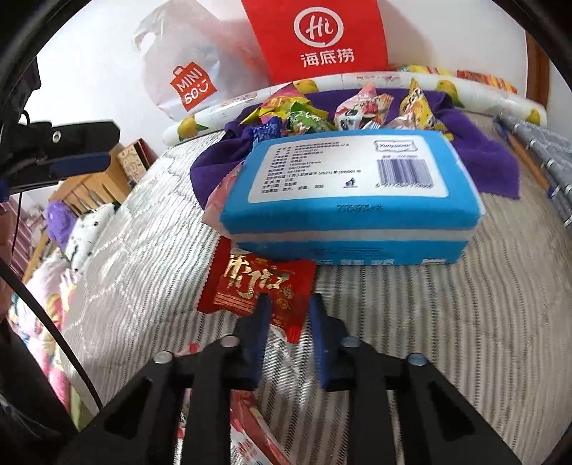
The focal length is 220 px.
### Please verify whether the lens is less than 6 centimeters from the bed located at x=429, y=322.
Nope

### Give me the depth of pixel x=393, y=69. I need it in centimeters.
Roughly 31 centimeters

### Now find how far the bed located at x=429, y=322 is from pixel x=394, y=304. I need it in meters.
Roughly 0.03 meters

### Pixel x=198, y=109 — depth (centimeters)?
Roughly 37 centimeters

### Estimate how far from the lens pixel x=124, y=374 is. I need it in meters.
Roughly 0.13 meters

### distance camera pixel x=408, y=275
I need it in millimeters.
Roughly 131 millimeters

